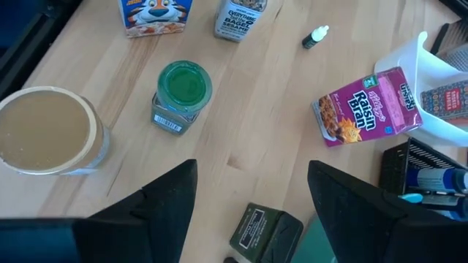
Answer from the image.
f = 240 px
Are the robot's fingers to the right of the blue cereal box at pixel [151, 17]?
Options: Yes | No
Yes
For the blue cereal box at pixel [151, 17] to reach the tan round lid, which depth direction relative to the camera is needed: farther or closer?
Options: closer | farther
closer
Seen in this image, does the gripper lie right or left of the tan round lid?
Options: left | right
right
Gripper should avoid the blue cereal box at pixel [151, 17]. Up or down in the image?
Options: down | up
down
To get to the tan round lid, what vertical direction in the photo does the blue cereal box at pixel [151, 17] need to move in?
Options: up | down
down
